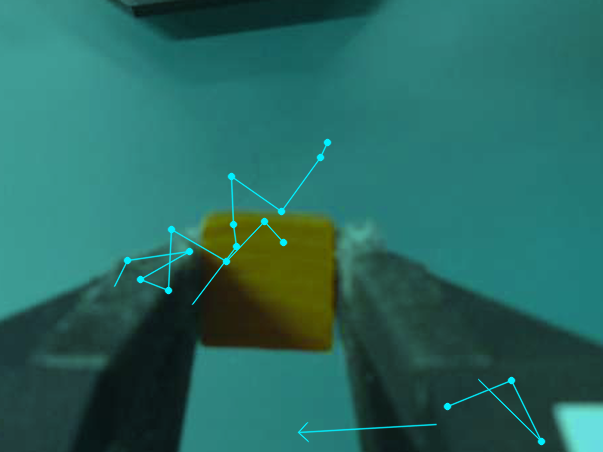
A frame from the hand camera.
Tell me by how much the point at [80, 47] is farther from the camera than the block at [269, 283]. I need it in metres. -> About 0.20 m
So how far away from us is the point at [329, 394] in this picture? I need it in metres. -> About 0.28 m
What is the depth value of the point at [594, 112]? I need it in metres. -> About 0.32 m
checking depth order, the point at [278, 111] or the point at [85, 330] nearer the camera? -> The point at [85, 330]
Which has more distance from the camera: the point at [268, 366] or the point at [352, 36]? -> The point at [352, 36]
